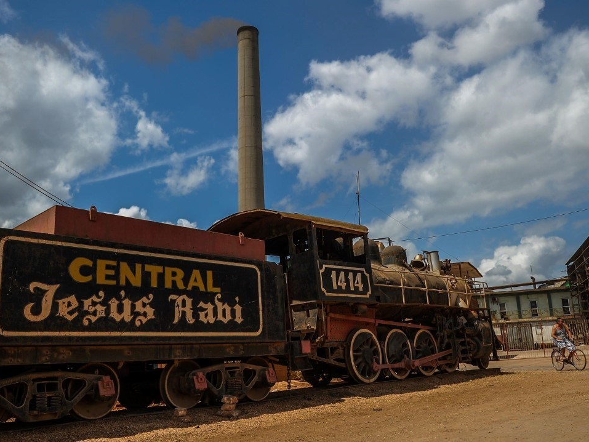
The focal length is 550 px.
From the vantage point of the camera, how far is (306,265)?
11059mm

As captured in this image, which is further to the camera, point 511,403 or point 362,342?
point 362,342

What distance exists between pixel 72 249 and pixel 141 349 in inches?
69.8

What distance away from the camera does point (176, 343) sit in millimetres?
8254

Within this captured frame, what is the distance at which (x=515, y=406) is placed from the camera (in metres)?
8.53

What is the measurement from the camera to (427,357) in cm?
1366

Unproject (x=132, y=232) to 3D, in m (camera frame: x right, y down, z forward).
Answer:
(-2.42, 0.17, 8.07)

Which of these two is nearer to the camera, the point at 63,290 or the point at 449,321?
the point at 63,290

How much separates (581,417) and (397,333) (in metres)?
6.03

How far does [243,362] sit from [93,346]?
2.91m

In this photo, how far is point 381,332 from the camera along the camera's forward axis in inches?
509

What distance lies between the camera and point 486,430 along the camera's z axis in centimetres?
671

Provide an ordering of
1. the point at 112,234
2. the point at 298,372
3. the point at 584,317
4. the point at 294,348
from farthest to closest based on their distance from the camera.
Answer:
the point at 584,317 > the point at 298,372 > the point at 294,348 > the point at 112,234

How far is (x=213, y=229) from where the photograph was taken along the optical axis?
1168cm

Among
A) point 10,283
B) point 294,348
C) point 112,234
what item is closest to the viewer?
point 10,283

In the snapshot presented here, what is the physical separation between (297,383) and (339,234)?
4.45 meters

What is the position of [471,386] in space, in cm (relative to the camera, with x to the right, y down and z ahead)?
(385, 361, 1203)

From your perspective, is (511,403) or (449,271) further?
(449,271)

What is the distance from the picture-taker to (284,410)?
29.4 feet

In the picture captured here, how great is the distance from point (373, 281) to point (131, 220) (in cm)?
628

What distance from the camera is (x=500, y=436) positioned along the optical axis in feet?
20.7

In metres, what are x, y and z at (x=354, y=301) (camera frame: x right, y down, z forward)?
(1.28, 1.71, 11.61)

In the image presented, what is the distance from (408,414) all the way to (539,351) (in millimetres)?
24991
